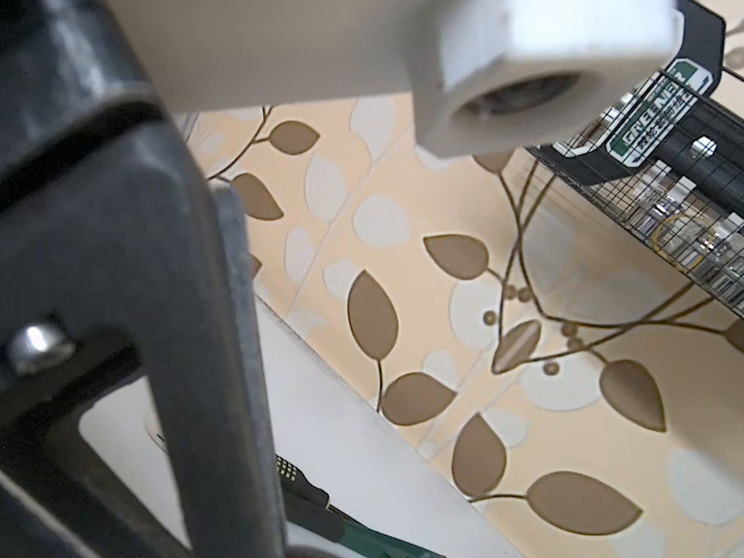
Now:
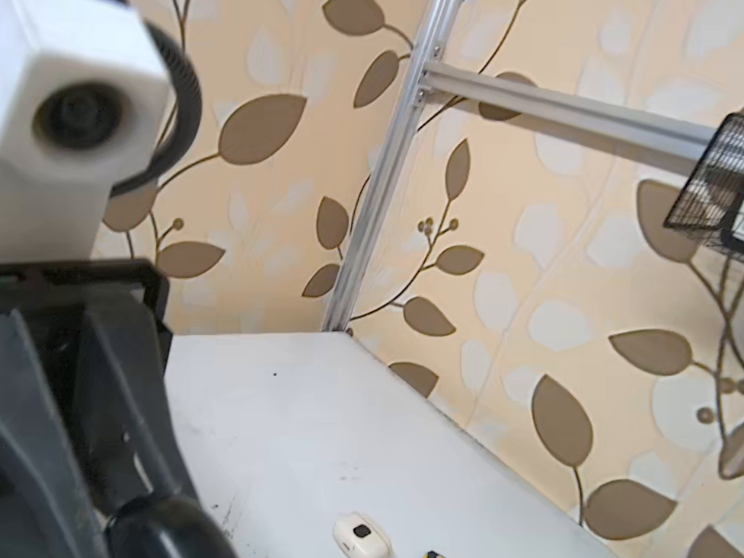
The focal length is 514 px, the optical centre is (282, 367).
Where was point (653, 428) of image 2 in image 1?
[448, 327]
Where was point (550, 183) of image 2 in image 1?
hidden
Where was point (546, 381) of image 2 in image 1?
[364, 277]
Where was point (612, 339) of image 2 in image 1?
[426, 241]
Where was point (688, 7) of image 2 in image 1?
out of view
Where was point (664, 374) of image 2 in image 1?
[463, 278]
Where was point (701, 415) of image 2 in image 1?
[487, 317]
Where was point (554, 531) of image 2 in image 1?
[357, 419]
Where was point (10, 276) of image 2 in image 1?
moved
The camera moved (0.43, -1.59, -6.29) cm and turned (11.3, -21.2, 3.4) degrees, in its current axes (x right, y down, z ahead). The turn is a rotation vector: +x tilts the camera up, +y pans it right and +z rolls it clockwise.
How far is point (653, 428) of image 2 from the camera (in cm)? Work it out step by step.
Match in image 1: (448, 327)
Lens distortion: small
Without the rotation = (448, 327) rotated by (-11.3, 21.2, -3.4) degrees = (701, 414)
Parallax in x = 701 - 653 = 48 px
Pixels from centre = 701 - 282 = 419 px
Depth = (focal length × move right - pixels from centre × move ahead) / parallax = (514 × 0.43 - 419 × (-6.29)) / 48 = (221.02 - (-2635.51)) / 48 = 2856.53 / 48 = 59.5 cm
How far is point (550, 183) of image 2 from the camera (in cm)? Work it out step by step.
Match in image 1: hidden, so can't triangulate
Depth by eye ≈ 68.5 cm
